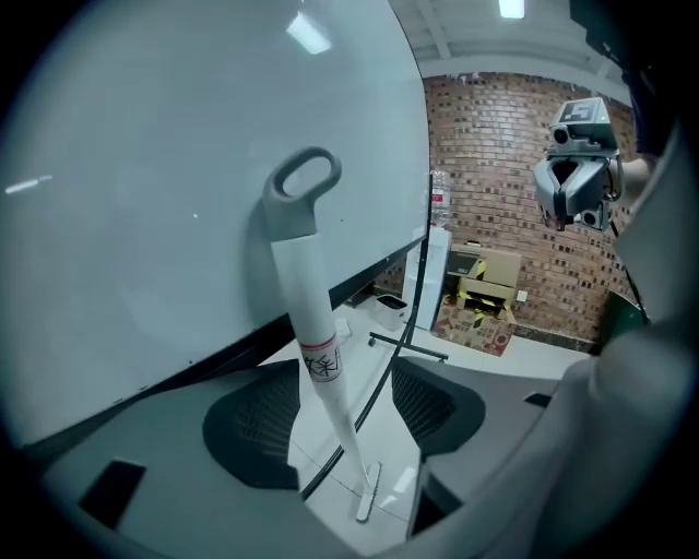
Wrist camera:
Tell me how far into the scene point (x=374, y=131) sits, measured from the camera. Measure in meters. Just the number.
0.157
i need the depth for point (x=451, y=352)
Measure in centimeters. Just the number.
104.8
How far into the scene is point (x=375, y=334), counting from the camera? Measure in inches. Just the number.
46.5
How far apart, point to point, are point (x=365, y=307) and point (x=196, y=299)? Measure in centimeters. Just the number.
175.1
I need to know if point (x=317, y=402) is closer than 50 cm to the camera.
nope
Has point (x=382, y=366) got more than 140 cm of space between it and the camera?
nope
